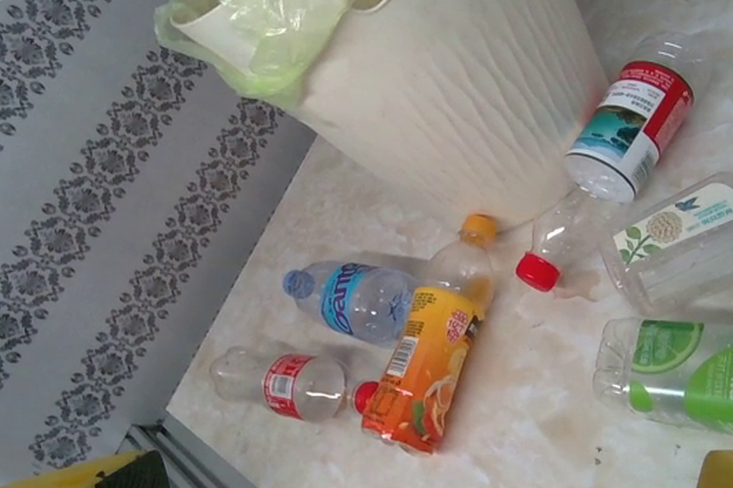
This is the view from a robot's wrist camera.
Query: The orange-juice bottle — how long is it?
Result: 20.5 cm
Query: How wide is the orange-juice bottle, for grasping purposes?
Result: 5.5 cm
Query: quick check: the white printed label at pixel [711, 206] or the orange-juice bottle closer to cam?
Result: the white printed label
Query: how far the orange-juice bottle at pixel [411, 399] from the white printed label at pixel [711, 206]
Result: 24.3 cm
